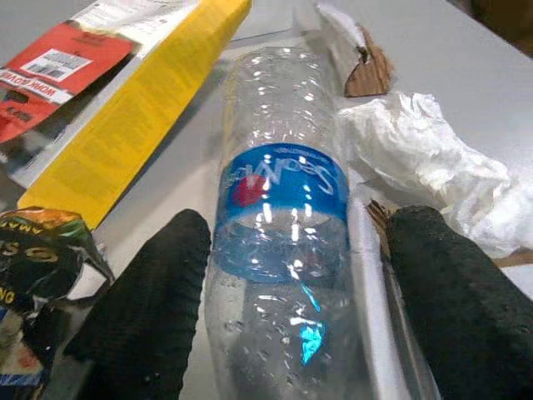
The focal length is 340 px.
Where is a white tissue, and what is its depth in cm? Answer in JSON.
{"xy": [404, 137], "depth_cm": 13.2}
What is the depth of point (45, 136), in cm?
13.9
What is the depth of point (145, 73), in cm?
15.6
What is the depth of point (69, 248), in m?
0.119
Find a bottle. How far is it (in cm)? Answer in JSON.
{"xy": [281, 317], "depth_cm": 8.1}
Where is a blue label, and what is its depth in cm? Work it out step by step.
Pixel: (281, 175)
Edge pixels: (221, 184), (346, 181)
Apparent size = √((346 − 221)² + (184 − 181)²) = 125 px
Real size ≈ 3.9 cm
Distance from the camera = focal length × real size / apparent size = 340 × 3.9 / 125 = 10.6 cm
